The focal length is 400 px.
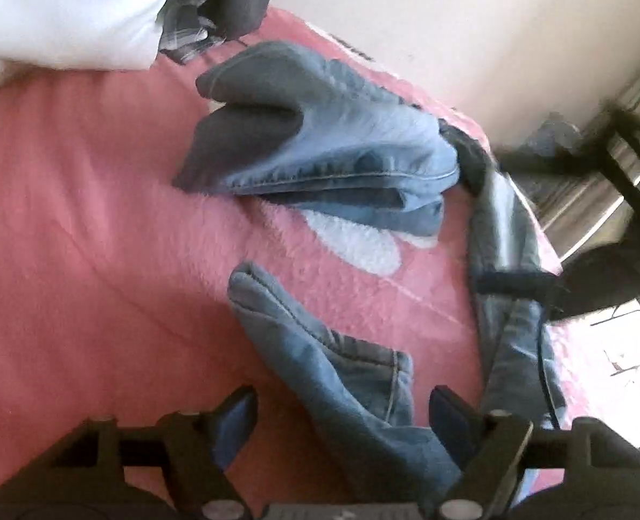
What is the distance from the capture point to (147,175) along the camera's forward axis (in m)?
0.220

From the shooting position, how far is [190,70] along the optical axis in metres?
0.332

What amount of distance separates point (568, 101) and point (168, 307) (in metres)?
1.997

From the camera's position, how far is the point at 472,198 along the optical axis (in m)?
0.519

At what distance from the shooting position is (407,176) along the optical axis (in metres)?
0.287

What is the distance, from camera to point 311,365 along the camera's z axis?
159 mm

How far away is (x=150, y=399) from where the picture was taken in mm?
146

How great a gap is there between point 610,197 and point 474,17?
0.958m

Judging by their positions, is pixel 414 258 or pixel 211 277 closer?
pixel 211 277

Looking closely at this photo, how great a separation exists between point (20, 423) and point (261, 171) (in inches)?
6.99

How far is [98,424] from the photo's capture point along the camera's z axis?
0.088 metres

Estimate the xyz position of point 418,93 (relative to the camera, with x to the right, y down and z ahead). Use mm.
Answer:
(217, -382, 852)

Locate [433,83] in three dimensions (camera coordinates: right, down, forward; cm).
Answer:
(48.1, -78.6, 162.0)

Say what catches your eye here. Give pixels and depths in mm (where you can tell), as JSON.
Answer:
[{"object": "pink bed", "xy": [43, 254], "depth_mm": 155}, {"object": "jeans", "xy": [334, 157]}]

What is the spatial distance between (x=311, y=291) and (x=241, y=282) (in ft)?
0.222

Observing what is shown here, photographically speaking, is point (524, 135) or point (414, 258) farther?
point (524, 135)

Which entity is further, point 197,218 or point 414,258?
point 414,258

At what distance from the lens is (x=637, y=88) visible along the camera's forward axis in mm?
1347
